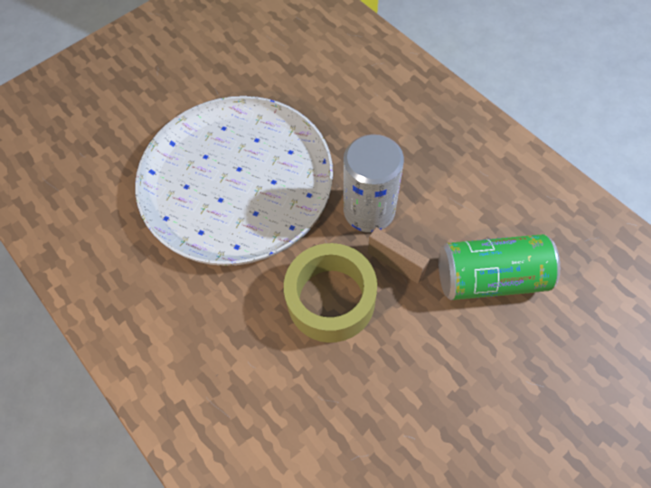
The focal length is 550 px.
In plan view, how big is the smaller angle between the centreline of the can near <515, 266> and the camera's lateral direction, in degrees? 5°
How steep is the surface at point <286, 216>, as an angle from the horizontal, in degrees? 0°
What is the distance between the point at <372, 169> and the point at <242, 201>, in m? 0.202 metres
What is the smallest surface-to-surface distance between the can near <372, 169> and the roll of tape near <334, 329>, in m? 0.045 metres
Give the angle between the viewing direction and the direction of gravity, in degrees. 26°
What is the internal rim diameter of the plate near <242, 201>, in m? 0.249 metres
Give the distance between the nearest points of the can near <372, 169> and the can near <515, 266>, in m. 0.074 metres
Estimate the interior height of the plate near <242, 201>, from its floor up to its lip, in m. 0.022 metres
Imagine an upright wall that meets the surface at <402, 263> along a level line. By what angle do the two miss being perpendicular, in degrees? 90°
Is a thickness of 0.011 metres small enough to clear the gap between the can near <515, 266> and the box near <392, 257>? yep
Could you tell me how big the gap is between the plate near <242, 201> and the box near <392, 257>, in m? 0.071 metres
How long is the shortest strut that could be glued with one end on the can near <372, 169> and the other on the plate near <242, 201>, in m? 0.019 metres
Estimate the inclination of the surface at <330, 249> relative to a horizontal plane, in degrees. 3°
